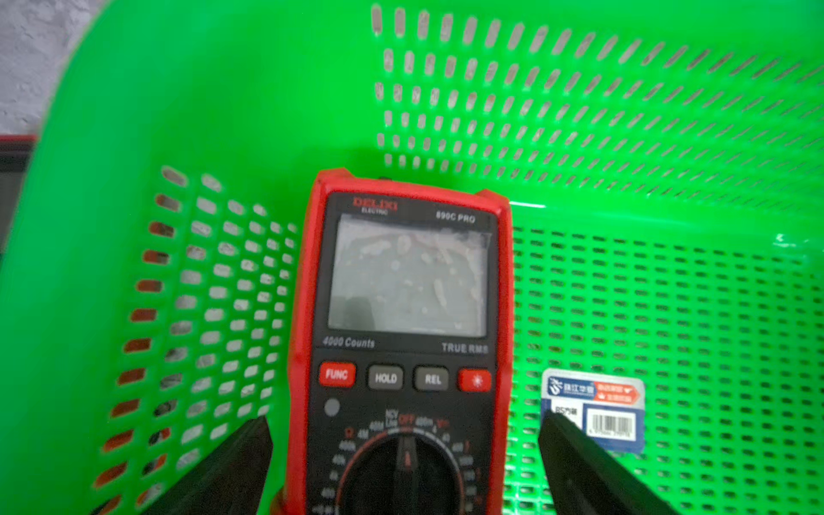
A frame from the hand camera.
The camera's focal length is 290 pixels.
Input: A point one quarter of the way from the barcode sticker at pixel [593, 415] toward the red multimeter at pixel [401, 276] lies on which side of the barcode sticker at pixel [593, 415], left or right?
Output: left
Input: If a laser pointer's dot moved from the barcode sticker at pixel [593, 415] to the red multimeter at pixel [401, 276] on a screen displaying this picture, would it travel left or right?
Output: left
Input: Judging sizes from this photo as if everything were the same distance away, would you underestimate or overestimate the size of the barcode sticker at pixel [593, 415] relative to the red multimeter at pixel [401, 276]?
Output: underestimate
Input: If y increases upward from the bottom of the image, is the y of the red multimeter at pixel [401, 276] minus the y of the barcode sticker at pixel [593, 415] positive or negative?
Output: positive
Input: Suppose a person claims the red multimeter at pixel [401, 276] is farther from the lens than the barcode sticker at pixel [593, 415]. Is that person right or wrong?
Output: wrong
